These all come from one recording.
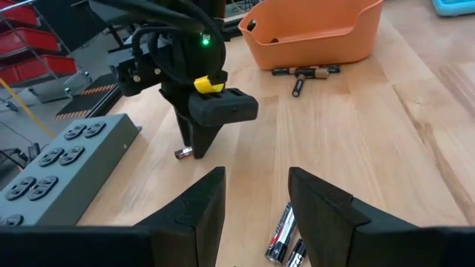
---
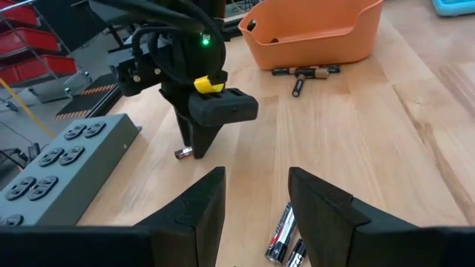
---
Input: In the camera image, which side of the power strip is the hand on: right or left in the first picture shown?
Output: right
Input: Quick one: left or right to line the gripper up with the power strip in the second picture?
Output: left
